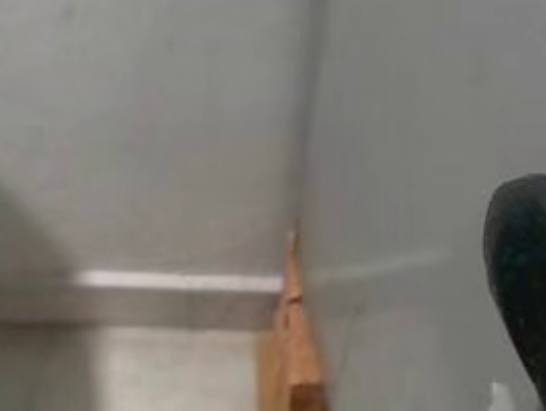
how much further back is the spot at x=129, y=214 compared to the spot at x=43, y=49
(in mm) Just the number.
141
In terms of depth, which comes first from the camera: the spot at x=492, y=275 or the spot at x=184, y=345?
spot at x=492, y=275
does the spot at x=150, y=5 sit closer to the lens than the spot at x=277, y=146 does
Yes
How far back from the lens is the spot at x=115, y=200? (in mm) Just the number.
858
Give an estimate of the distance between the spot at x=115, y=200 and the spot at x=492, y=275. (in mm) Just the number.
778
